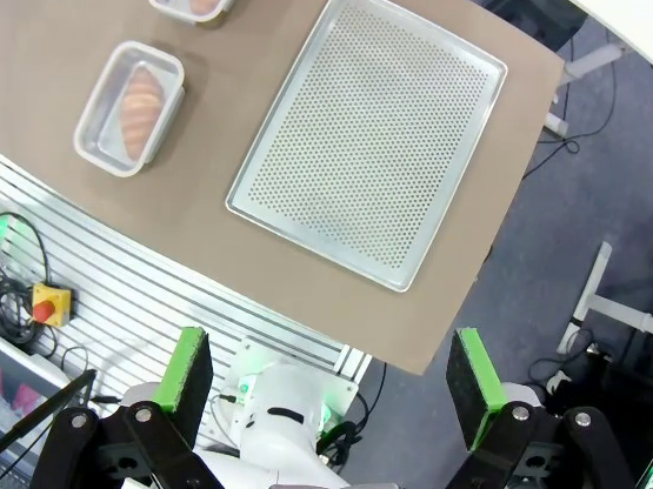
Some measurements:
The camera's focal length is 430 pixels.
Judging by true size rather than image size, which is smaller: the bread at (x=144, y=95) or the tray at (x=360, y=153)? The bread
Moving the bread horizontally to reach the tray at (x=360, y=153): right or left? Right
